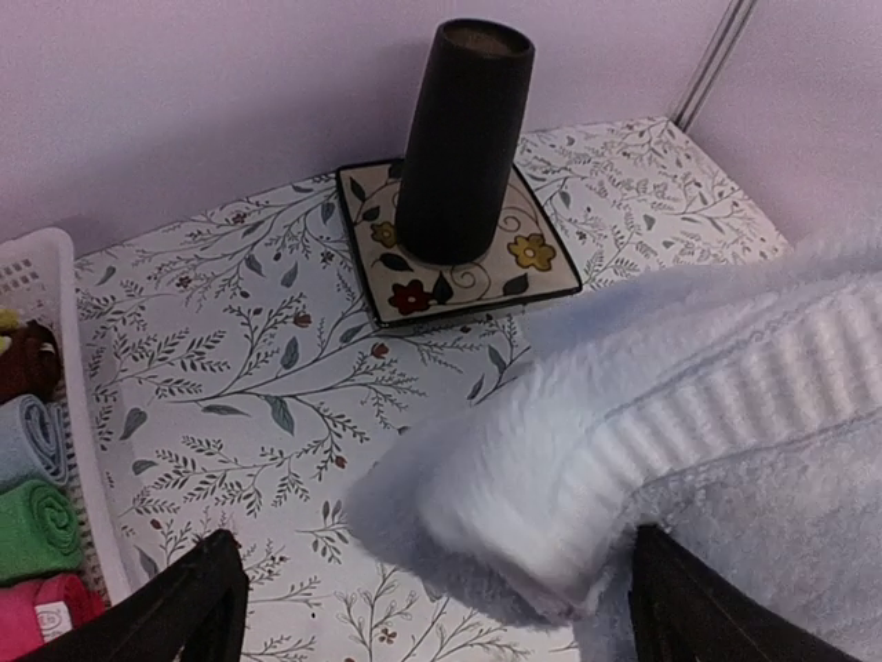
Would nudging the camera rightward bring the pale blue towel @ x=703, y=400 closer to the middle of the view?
yes

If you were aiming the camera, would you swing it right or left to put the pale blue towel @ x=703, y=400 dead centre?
right

